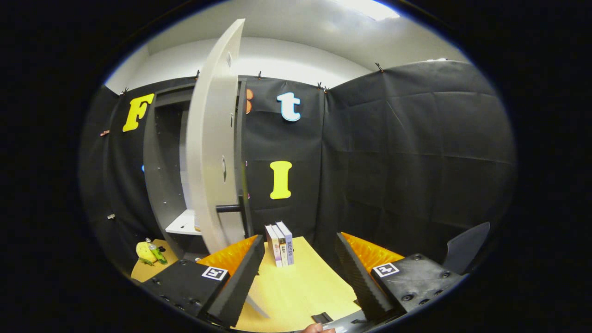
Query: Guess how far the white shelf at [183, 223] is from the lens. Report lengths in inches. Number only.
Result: 18.7
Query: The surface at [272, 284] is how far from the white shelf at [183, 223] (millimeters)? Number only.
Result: 482
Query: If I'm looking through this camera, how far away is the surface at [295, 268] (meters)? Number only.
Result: 0.577
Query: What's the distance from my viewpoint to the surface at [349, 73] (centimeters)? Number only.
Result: 118.9
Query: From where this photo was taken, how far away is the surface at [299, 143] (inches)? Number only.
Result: 42.6
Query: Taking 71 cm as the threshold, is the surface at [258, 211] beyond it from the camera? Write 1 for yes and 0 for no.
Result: 1
